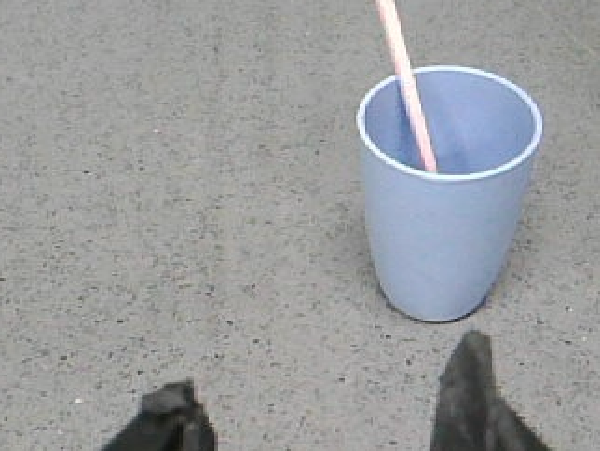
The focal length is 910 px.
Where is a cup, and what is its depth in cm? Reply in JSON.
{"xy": [440, 228], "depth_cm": 38.2}
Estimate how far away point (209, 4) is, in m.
0.66
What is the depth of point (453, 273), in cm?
40.6
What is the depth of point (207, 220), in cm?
49.7
